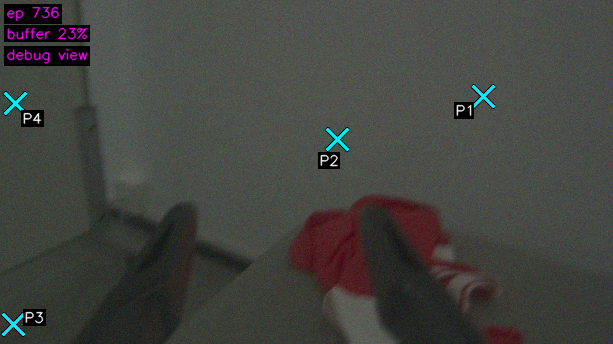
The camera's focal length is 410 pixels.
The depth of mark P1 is 26 inches.
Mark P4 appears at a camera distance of 27 inches.
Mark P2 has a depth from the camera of 30 inches.
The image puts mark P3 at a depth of 28 inches.
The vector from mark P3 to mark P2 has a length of 28 inches.
